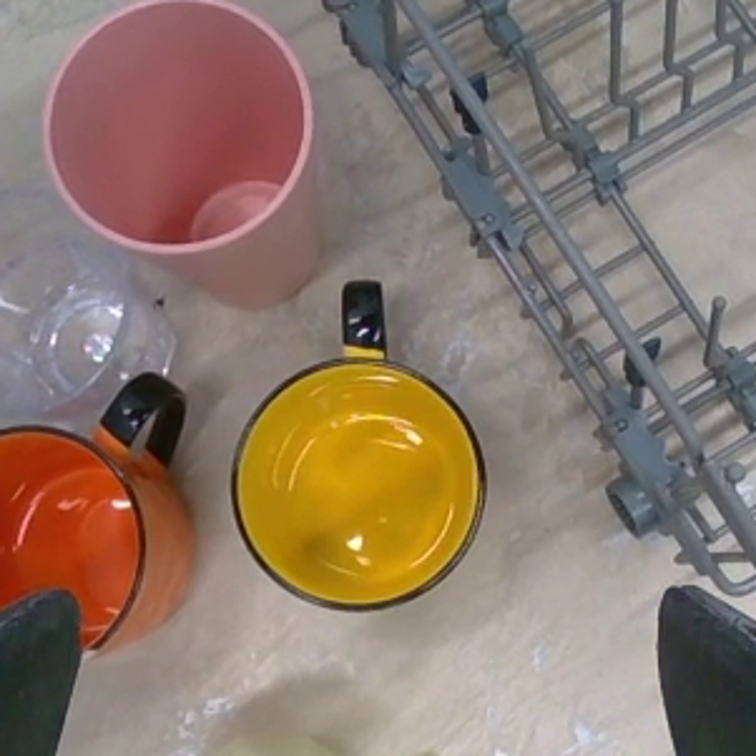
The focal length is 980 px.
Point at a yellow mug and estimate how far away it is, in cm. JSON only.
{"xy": [360, 465], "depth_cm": 42.1}
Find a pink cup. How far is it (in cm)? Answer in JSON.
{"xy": [182, 106], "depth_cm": 36.4}
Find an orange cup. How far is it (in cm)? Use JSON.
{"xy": [36, 508], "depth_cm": 41.3}
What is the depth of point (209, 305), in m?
0.436
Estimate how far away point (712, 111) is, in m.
0.438
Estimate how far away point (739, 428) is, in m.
0.425
